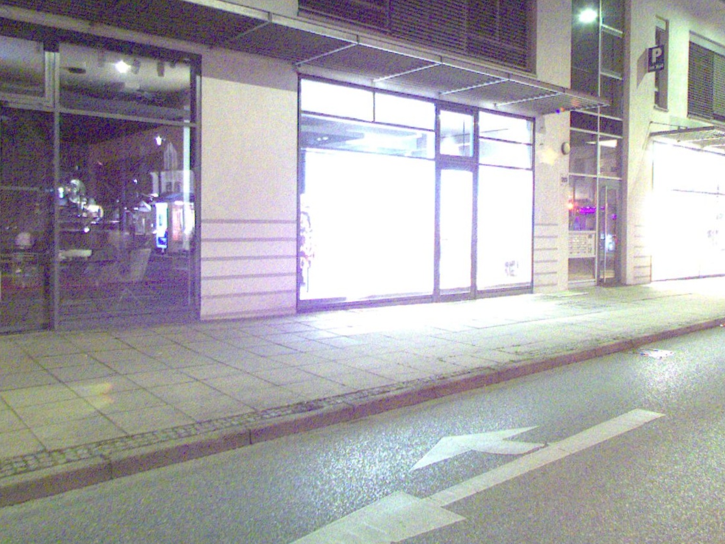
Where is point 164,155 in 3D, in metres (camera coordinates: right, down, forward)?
(-3.58, -2.01, 11.41)

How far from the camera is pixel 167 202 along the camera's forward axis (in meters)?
10.8

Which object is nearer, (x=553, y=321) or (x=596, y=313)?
(x=553, y=321)

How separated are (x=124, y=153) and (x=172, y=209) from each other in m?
3.23

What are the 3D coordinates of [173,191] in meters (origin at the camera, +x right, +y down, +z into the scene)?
(-3.39, -1.39, 11.33)

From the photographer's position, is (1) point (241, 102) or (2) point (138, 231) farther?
(2) point (138, 231)

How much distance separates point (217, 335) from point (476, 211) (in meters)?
6.37

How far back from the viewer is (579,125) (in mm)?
14657

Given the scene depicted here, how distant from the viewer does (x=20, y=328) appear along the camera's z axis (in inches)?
290

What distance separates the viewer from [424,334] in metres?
8.41

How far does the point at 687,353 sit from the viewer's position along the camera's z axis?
8170 mm

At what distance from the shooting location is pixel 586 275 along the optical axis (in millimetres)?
17297

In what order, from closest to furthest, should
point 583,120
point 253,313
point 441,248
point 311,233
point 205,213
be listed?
point 205,213 → point 253,313 → point 311,233 → point 441,248 → point 583,120

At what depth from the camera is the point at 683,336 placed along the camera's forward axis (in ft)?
30.9

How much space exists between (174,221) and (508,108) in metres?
6.77

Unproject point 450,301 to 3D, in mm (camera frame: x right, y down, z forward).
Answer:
(1562, 501, 11614)

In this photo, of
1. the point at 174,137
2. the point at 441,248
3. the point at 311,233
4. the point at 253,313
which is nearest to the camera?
the point at 253,313

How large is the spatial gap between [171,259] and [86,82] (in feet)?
10.4

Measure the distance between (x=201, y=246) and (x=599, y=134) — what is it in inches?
417

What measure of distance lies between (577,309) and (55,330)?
8019 mm

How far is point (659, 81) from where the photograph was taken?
17305 mm

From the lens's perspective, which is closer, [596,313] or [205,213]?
[205,213]

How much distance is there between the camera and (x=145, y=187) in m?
12.0
